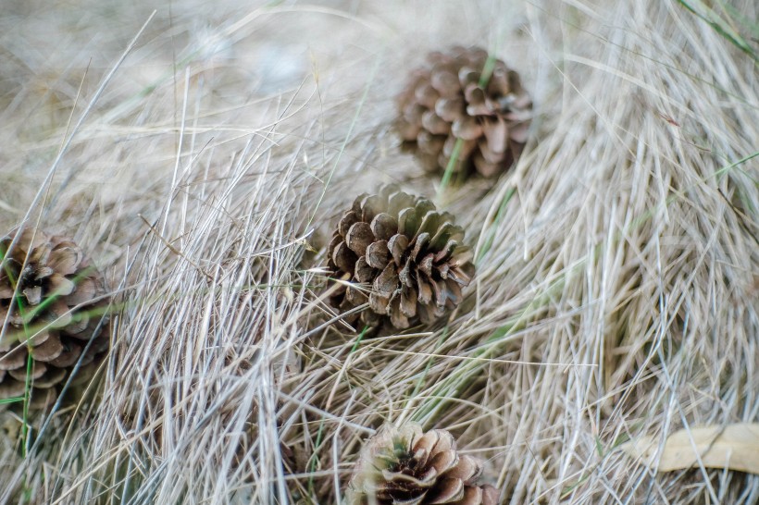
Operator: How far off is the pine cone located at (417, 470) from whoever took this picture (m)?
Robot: 0.253
